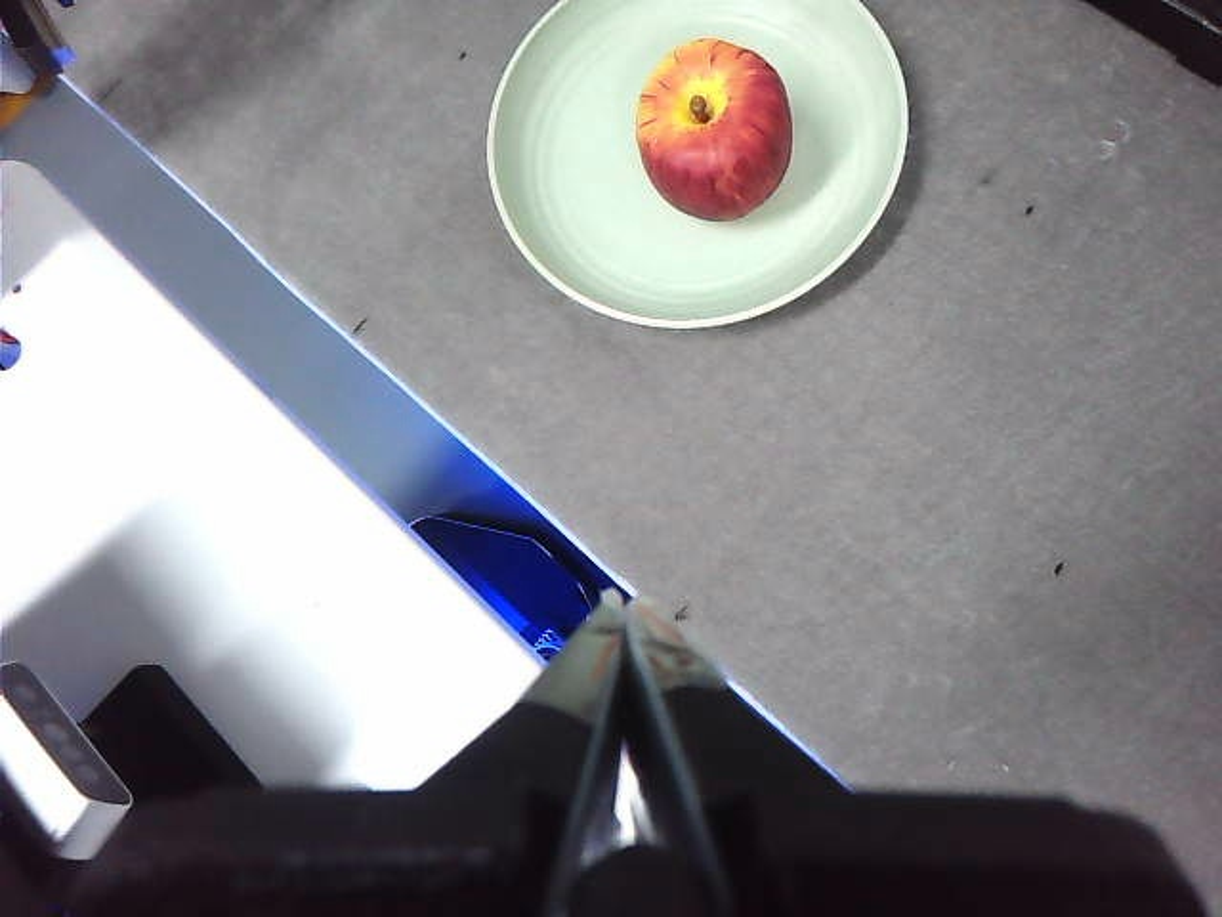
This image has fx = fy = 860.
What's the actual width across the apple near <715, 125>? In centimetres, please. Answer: 6.7 centimetres
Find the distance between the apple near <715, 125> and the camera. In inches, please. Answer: 14.3 inches
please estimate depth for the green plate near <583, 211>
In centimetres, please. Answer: 43.5 centimetres
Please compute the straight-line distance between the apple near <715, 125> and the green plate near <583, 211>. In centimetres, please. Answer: 9.4 centimetres
